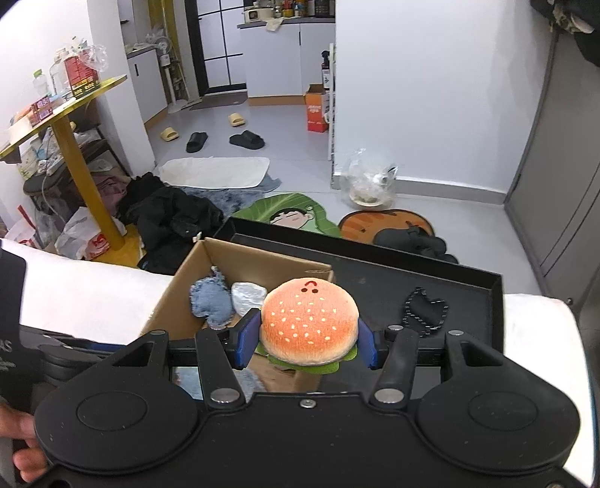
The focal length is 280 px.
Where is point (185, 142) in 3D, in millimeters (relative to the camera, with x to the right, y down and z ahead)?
(-885, -755, 1782)

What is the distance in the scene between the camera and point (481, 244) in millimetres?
1046

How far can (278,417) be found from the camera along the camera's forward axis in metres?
0.051

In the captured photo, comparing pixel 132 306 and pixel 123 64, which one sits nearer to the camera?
pixel 132 306

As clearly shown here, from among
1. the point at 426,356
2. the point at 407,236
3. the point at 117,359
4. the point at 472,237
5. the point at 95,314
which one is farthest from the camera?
the point at 472,237

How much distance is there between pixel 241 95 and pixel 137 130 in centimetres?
146.3

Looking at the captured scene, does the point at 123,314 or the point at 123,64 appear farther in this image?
the point at 123,64

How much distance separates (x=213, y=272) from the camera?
324mm

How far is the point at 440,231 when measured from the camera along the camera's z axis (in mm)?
1103

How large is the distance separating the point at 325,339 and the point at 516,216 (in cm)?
143.4

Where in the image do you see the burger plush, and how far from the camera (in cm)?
(309, 325), 12.1 cm

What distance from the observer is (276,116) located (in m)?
1.974

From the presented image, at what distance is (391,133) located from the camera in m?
1.078

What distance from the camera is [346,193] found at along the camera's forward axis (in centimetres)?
124.0

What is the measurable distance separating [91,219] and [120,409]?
49.05 inches

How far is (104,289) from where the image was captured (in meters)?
0.371

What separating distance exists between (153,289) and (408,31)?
1.107 m

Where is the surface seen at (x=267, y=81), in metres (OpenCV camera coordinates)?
(-0.338, -1.391, 2.043)
